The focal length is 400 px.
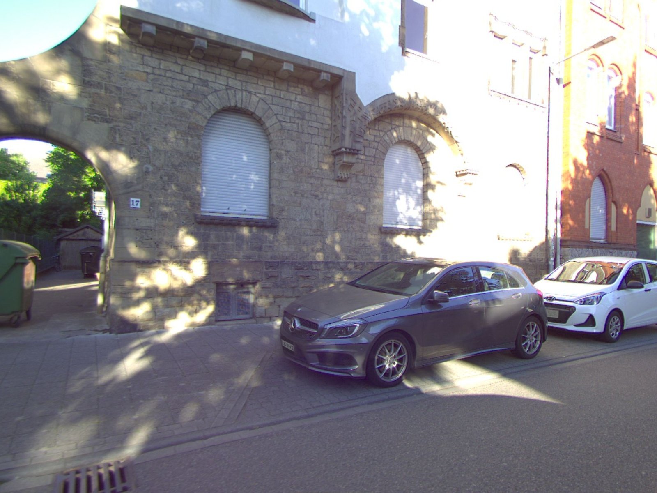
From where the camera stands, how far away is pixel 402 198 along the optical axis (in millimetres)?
9974

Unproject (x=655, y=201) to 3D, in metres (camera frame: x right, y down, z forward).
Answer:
(13.36, -1.79, 16.64)

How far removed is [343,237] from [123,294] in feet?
14.6

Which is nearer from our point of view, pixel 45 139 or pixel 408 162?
pixel 45 139

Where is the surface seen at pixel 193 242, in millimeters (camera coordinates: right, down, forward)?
(-2438, -74, 7282)

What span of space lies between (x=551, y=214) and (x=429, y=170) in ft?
17.7

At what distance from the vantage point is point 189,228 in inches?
283

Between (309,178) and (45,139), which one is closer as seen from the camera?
(45,139)

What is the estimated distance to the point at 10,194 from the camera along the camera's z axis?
1356 inches

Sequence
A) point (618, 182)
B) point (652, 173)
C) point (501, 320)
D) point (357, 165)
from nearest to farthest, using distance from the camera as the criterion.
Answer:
point (501, 320), point (357, 165), point (618, 182), point (652, 173)

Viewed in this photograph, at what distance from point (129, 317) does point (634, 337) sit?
9058mm

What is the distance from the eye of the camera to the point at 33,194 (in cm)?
3580

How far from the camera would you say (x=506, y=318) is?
5741mm

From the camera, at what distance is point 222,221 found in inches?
293

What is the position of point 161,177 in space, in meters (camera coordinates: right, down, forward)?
(-2.89, -1.15, 6.98)

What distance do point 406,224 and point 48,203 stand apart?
31.1m

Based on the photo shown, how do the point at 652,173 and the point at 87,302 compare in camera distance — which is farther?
the point at 652,173

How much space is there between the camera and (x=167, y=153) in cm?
701

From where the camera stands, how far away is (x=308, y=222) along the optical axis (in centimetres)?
847

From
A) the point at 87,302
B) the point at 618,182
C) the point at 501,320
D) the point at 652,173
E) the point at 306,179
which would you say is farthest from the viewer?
the point at 652,173

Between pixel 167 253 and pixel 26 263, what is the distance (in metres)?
2.66

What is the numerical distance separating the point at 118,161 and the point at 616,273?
925cm

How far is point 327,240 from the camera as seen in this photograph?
8694 mm
